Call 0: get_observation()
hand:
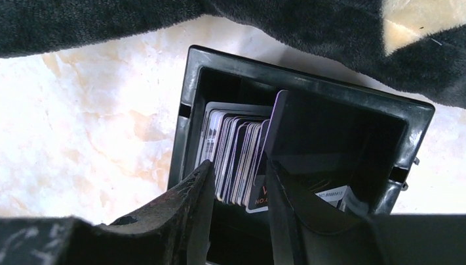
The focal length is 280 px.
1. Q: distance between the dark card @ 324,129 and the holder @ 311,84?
Estimated: 3.7 cm.
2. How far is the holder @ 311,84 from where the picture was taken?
About 13.3 cm from the camera.
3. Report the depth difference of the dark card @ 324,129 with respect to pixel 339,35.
Close to 2.3 cm.
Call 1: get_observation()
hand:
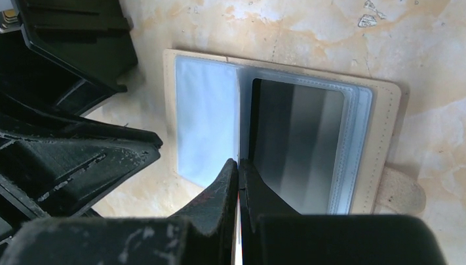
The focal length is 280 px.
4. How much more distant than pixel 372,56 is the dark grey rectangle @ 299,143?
About 2.6 cm.
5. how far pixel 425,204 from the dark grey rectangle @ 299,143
roughly 6.6 cm
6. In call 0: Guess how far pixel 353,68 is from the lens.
The depth is 15.3 cm.
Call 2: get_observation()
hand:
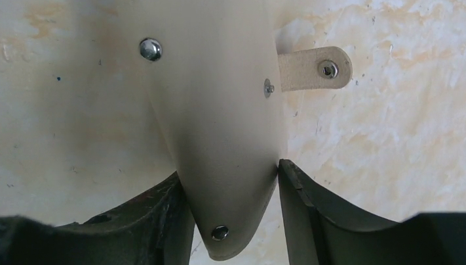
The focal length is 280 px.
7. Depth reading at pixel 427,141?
Depth: 26.1 cm.
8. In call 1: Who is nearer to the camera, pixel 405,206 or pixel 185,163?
It's pixel 405,206.
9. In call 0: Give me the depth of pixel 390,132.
Estimated at 14.3 cm.
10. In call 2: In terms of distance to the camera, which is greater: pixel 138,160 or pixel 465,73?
Pixel 465,73, I'd say.
